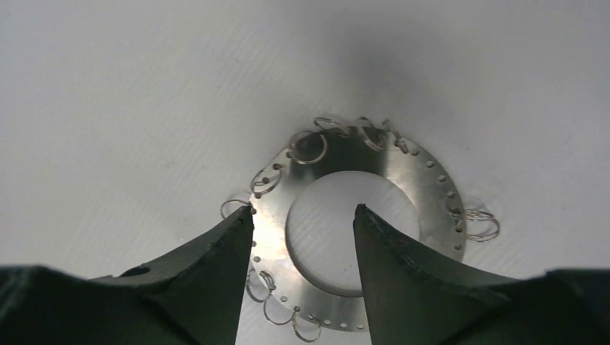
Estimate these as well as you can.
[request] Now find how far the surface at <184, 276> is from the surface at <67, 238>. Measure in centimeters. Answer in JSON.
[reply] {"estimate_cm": 23.1}
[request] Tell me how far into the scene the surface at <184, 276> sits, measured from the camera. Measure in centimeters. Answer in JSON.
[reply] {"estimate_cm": 6.9}
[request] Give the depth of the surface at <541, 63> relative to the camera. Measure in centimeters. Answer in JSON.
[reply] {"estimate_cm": 16.5}
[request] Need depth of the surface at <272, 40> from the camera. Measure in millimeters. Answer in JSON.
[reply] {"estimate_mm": 183}
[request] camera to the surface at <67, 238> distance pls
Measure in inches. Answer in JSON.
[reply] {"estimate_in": 9.4}
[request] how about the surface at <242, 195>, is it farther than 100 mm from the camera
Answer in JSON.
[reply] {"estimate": true}
